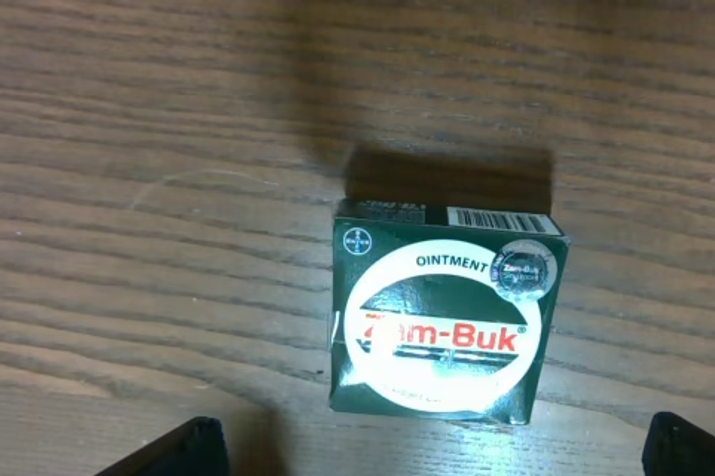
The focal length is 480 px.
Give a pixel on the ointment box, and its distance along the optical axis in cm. [446, 330], 13.6 centimetres
